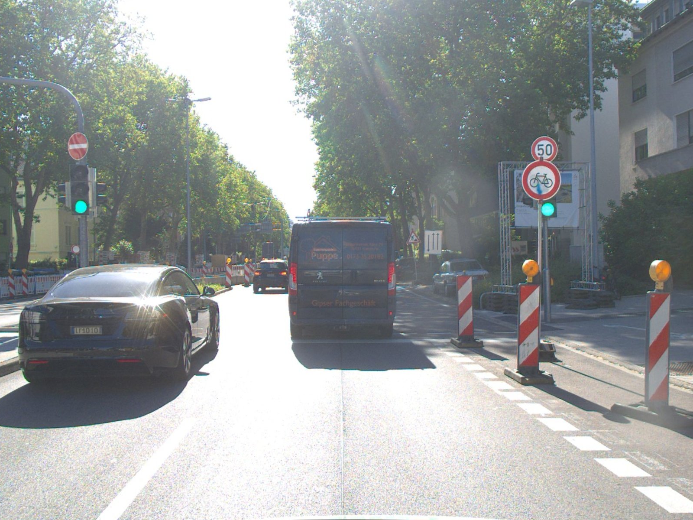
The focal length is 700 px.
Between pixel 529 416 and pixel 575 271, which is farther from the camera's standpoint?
pixel 575 271

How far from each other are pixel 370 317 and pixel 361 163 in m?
24.9

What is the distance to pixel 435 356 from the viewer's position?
10.8m

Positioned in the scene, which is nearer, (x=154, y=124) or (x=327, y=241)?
(x=327, y=241)

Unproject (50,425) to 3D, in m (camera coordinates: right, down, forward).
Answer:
(-2.80, 1.49, 6.62)

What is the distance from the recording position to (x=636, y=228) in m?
26.0

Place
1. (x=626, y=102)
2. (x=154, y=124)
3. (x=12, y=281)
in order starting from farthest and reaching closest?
(x=154, y=124) > (x=626, y=102) > (x=12, y=281)

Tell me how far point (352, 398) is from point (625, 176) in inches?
1386

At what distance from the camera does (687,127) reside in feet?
106

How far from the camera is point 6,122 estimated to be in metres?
39.3

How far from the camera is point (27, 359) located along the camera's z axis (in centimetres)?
731

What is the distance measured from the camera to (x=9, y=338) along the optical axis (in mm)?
11992

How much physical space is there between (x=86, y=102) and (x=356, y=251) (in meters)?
43.0

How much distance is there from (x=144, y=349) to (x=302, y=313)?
5138mm

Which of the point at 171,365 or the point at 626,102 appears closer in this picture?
the point at 171,365

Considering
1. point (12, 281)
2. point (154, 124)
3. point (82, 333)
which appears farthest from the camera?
point (154, 124)

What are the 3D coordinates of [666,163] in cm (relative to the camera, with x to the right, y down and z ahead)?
(1461, -419, 3191)

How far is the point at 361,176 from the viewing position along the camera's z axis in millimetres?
35944

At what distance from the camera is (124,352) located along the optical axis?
24.3 feet

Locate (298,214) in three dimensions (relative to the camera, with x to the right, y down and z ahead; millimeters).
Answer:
(-887, -792, 12859)

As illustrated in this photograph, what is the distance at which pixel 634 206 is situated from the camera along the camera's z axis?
27.5 meters

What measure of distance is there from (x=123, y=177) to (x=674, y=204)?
49.5 m

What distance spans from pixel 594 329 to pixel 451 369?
564 centimetres
